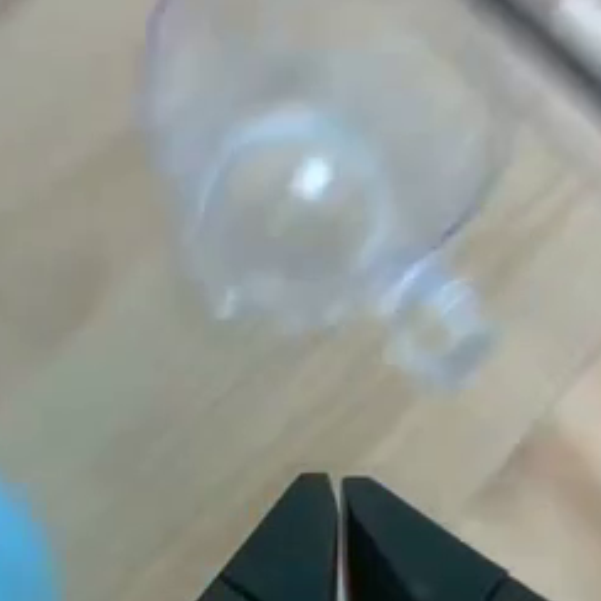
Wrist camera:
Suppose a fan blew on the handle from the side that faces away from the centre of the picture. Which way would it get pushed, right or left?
left
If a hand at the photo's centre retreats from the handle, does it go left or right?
left
